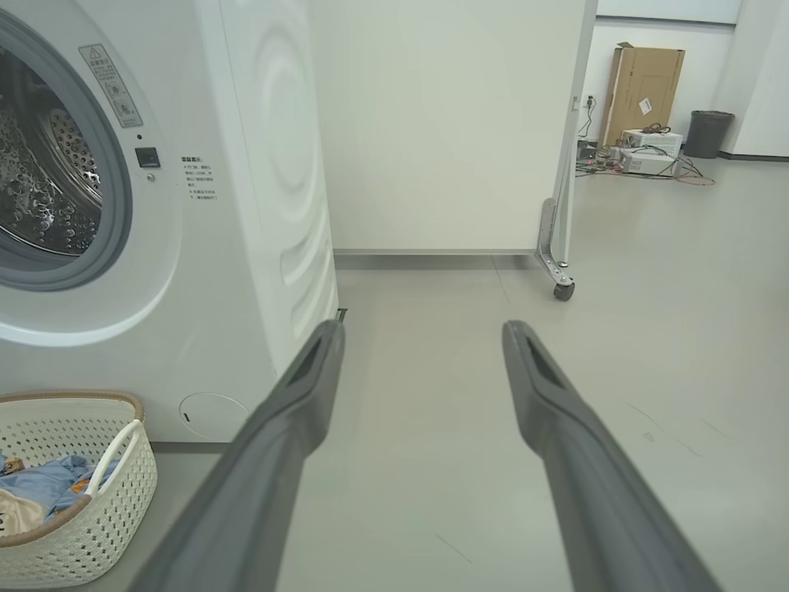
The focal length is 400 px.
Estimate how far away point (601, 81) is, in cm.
273.5
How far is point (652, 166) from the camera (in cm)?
231.2
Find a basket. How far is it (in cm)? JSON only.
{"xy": [36, 426], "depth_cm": 59.5}
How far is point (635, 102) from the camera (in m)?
2.72
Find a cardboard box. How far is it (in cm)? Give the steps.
Location: (647, 67)
Edge pixels: (608, 91), (672, 103)
Apparent size = sqrt((672 - 608)^2 + (103 - 91)^2) = 65 px
Real size ≈ 46.0 cm
Depth = focal length * real size / apparent size = 400 * 46.0 / 65 = 283.1 cm
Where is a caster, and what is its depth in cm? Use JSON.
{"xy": [562, 290], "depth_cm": 108.2}
